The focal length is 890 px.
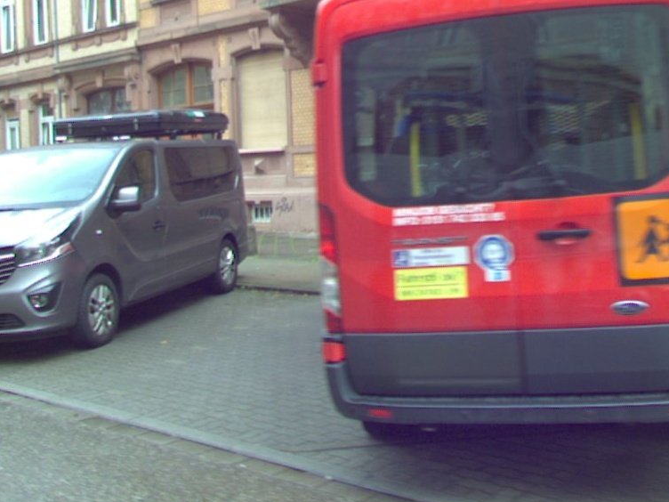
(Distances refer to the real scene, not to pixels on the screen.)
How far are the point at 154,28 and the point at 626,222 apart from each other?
19240 mm

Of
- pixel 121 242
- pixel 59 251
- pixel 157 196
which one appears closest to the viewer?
pixel 59 251

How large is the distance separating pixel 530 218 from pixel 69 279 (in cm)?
508

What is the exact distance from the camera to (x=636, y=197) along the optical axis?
3.85 m

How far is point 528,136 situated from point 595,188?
370mm

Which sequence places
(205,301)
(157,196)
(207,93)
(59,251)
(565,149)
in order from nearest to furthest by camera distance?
(565,149), (59,251), (157,196), (205,301), (207,93)

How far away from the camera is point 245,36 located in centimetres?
1952

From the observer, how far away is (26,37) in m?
25.6

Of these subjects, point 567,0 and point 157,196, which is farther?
point 157,196

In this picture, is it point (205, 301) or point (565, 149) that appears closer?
point (565, 149)

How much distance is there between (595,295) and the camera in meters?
3.89

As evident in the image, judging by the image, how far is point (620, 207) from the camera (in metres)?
3.85

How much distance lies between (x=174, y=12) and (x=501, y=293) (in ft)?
61.1

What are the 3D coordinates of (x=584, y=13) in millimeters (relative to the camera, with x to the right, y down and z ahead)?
(1117, -1030, 3916)

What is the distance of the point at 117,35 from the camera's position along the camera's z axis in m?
22.4

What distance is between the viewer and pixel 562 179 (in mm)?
3944

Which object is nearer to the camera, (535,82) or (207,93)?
(535,82)

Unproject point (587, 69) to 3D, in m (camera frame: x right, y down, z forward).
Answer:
(1.14, -0.80, 3.97)

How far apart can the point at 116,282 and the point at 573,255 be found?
5.71 metres

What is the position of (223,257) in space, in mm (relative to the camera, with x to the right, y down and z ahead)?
(-1400, 72, 11244)

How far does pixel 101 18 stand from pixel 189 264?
49.1 ft

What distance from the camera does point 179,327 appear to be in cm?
922

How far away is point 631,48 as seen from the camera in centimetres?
385
